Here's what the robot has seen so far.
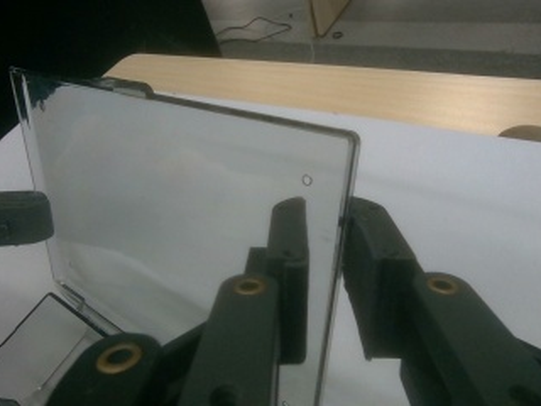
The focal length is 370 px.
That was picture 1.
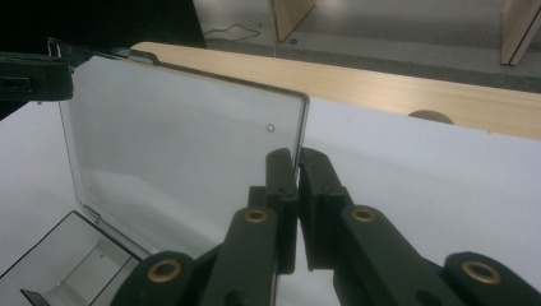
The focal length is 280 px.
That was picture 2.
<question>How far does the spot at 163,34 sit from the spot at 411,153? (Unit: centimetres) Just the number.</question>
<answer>120.3</answer>
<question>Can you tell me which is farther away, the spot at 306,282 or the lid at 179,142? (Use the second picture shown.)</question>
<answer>spot at 306,282</answer>
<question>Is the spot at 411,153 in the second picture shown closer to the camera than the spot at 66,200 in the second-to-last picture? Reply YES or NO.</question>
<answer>NO</answer>
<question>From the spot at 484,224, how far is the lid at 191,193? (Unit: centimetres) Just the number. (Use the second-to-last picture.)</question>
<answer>18.2</answer>
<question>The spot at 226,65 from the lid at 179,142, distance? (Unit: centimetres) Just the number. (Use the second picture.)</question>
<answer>32.5</answer>
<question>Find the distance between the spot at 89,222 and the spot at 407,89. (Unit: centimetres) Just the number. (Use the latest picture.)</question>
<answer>36.8</answer>
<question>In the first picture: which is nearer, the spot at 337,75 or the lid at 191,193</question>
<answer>lid at 191,193</answer>
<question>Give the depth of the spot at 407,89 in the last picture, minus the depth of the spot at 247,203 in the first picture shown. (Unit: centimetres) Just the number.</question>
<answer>22.0</answer>
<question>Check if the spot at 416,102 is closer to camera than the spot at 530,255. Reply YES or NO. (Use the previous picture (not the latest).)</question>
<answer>NO</answer>
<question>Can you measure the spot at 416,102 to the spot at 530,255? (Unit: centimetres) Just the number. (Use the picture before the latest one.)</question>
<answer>18.3</answer>
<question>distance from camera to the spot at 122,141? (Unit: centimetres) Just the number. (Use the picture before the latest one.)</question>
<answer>17.3</answer>
